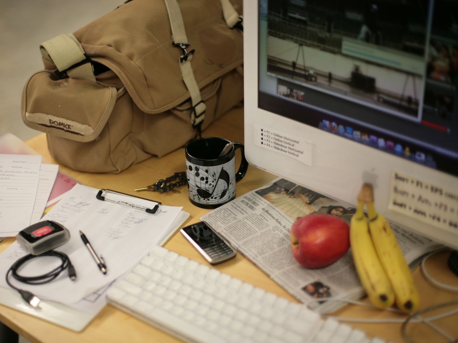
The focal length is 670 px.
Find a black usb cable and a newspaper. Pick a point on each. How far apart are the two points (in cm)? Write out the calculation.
Black usb cable: at (39, 277), depth ≈ 87.6 cm
Newspaper: at (272, 241), depth ≈ 91.6 cm
Difference across the image ≈ 31.1 cm
Depth difference = 91.6 − 87.6 = 4.0 cm
Straight-line distance = √(difference across the image² + depth difference²) = √(31.1² + 4.0²) = 31.4 cm
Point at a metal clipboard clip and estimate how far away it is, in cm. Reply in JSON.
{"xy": [119, 201], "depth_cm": 101.5}
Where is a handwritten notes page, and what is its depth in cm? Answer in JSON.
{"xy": [104, 238], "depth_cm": 94.8}
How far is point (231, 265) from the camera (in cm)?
89.2
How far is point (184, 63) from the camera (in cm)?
110.1
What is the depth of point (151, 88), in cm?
106.2
